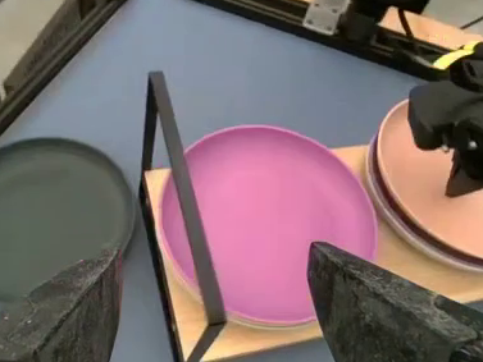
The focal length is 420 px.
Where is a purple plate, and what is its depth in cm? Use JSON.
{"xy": [281, 196], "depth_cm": 41.1}
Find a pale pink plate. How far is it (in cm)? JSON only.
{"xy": [455, 220], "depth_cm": 42.4}
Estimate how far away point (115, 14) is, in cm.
66.2
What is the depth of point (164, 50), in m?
0.626
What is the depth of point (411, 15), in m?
0.748
